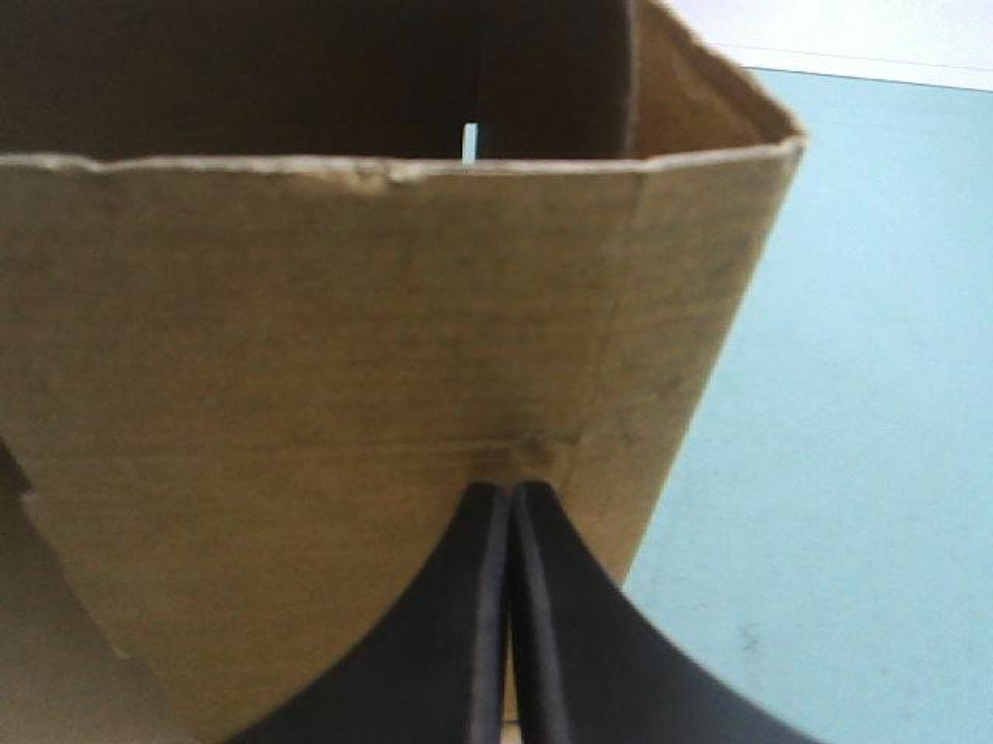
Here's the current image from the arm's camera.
### I want to know the distance between the gripper fingertips and the box near 287,324. (Unit: m)
0.054 m

